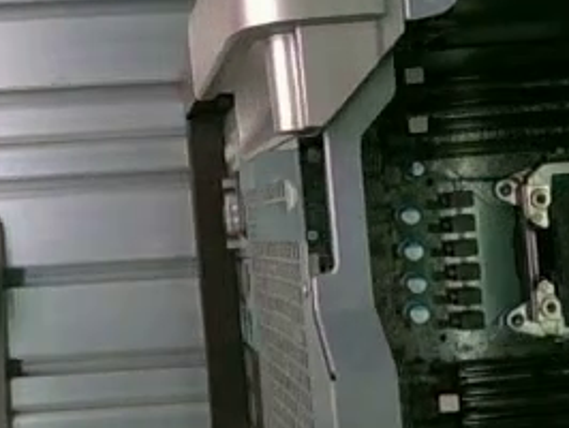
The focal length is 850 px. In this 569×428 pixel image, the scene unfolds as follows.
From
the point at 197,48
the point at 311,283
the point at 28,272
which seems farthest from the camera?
the point at 28,272

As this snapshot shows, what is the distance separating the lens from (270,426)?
314 mm

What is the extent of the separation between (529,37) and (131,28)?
17.2 cm

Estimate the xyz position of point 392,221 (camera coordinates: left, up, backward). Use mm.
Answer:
(-44, -3, -375)

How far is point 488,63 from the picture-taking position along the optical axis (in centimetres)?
38.4

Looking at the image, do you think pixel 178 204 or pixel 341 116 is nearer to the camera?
pixel 341 116

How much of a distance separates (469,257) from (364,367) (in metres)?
0.18

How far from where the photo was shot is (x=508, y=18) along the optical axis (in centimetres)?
35.2

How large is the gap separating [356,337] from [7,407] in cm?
19.8

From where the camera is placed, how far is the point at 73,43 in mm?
369

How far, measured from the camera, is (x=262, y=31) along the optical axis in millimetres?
220

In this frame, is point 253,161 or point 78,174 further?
point 78,174

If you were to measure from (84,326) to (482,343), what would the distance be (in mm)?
172

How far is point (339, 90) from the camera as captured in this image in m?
0.22

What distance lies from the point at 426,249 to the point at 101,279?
0.14 m

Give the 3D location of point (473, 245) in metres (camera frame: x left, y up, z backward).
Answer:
(-0.078, -0.013, -0.378)

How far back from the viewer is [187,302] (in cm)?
37.6

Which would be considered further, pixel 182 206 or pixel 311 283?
pixel 182 206

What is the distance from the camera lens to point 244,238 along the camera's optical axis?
0.33 metres

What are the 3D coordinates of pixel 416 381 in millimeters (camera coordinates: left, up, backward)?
(-54, -71, -374)

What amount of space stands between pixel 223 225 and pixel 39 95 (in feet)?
0.33

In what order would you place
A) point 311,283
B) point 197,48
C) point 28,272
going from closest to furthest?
1. point 311,283
2. point 197,48
3. point 28,272

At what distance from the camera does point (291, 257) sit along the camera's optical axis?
0.816 feet
